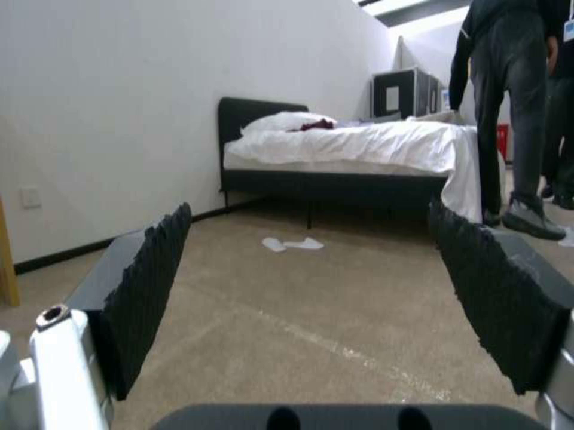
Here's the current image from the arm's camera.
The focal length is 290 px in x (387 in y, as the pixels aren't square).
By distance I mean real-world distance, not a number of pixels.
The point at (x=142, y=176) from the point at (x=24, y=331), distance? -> Around 1221 millimetres.
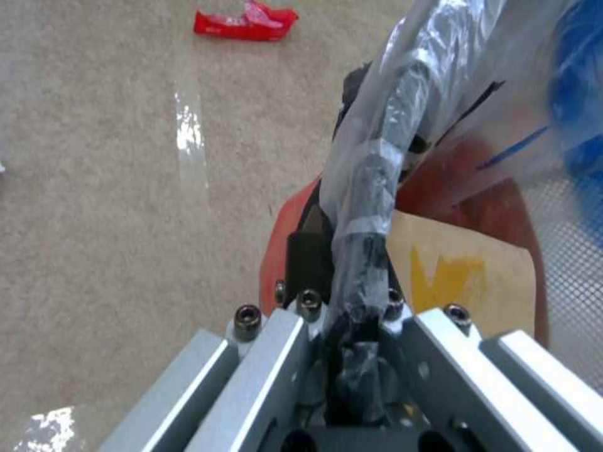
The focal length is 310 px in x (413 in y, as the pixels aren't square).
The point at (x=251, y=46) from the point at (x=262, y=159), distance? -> Around 216 millimetres.
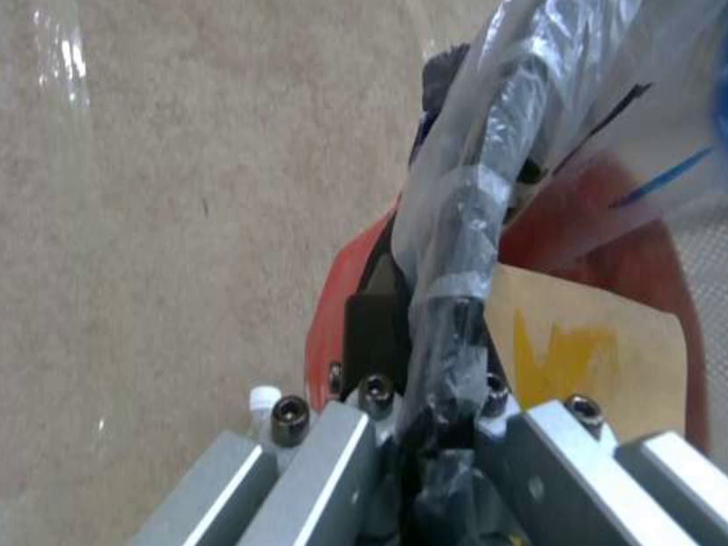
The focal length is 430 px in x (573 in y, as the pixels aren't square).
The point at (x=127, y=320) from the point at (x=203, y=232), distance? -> Around 106 millimetres.
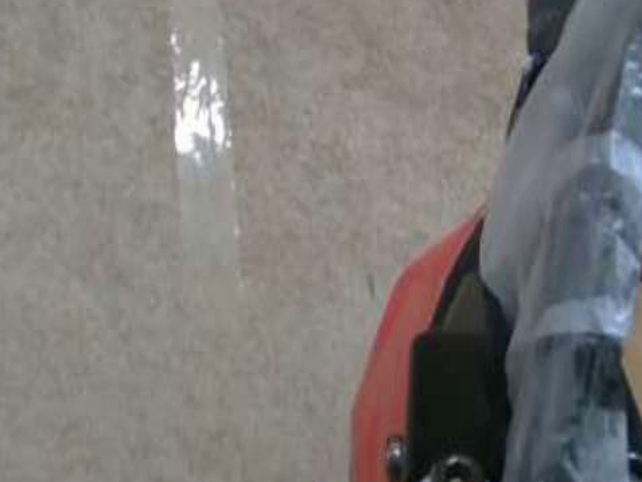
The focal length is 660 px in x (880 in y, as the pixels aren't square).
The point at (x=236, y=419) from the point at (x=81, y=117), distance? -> Around 203 millimetres.
